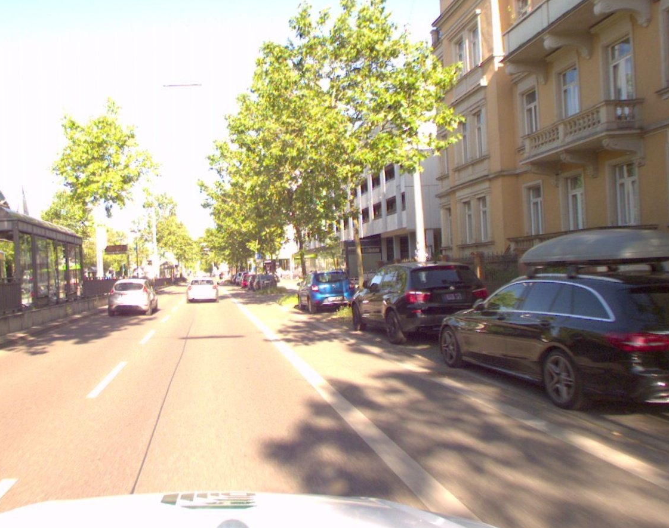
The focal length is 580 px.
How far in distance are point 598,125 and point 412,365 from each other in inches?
558

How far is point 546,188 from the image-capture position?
84.2 feet

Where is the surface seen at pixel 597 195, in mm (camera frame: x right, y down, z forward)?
(8659, -2321, 22776)

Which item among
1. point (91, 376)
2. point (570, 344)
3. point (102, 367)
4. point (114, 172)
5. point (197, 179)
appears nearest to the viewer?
point (570, 344)

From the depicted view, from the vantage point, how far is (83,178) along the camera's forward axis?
3001 centimetres

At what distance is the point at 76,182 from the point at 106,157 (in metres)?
2.95

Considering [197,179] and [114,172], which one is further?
[114,172]

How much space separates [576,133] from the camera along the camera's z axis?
2180cm

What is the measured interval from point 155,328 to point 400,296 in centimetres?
728

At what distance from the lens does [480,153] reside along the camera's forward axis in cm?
2980

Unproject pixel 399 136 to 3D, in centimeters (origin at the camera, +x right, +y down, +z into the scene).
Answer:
(155, -339, 1651)

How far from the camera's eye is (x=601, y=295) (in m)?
6.76

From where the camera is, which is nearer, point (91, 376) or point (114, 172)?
point (91, 376)

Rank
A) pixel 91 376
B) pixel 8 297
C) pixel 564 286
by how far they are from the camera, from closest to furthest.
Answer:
1. pixel 564 286
2. pixel 91 376
3. pixel 8 297

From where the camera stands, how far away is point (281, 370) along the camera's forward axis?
355 inches

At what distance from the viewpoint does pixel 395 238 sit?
2184 inches

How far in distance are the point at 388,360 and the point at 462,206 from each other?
871 inches

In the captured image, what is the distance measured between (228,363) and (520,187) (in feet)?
68.2

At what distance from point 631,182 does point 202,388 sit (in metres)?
18.5

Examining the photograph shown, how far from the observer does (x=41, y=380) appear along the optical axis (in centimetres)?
781

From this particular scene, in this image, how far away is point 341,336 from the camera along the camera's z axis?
542 inches

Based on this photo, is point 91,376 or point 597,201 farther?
point 597,201

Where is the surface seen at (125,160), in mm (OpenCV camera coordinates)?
(-11729, -5752, 30736)
